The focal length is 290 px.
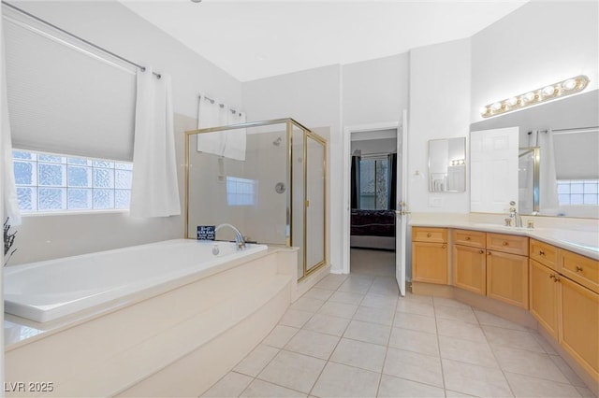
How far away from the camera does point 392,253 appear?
5.31 metres

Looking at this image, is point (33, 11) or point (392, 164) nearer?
point (33, 11)

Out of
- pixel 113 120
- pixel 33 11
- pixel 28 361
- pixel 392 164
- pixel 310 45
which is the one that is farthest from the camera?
pixel 392 164

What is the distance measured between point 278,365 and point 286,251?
1170 mm

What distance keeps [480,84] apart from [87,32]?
3.78m

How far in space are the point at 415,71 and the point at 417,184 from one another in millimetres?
1349

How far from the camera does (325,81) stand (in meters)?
3.87

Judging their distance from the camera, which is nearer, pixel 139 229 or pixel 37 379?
pixel 37 379

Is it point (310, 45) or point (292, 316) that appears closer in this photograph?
point (292, 316)

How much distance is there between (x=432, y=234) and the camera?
3016 millimetres

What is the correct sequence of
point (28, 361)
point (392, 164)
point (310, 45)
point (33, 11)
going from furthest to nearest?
point (392, 164) → point (310, 45) → point (33, 11) → point (28, 361)

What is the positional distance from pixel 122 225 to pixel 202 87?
6.23 feet

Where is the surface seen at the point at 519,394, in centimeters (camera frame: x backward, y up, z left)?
(-160, -109, -122)

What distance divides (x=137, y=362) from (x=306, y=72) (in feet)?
12.1

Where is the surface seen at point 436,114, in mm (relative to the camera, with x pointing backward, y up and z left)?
(-3357, 987, -1598)

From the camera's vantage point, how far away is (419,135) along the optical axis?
344 cm

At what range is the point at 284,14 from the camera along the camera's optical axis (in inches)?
108

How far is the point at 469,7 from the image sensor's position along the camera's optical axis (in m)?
2.71

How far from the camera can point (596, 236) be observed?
2.08 m

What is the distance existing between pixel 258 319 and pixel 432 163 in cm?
260

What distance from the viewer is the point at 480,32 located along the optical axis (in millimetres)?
3113

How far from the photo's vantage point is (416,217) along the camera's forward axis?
136 inches

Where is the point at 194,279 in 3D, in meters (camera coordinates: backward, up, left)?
(-1.85, -0.52, 0.68)
